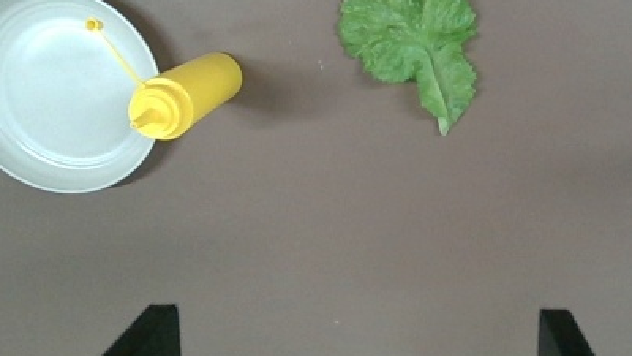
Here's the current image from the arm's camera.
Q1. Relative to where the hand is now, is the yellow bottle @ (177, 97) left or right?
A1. left

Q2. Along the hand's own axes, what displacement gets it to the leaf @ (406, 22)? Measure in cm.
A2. 1.6 cm right; 8.4 cm up; 40.7 cm forward

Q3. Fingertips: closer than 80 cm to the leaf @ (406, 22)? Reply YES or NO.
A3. YES

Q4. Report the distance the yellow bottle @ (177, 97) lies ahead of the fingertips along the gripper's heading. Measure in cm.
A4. 28.9 cm

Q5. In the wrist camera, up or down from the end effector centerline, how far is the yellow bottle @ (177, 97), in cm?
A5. 2.9 cm up

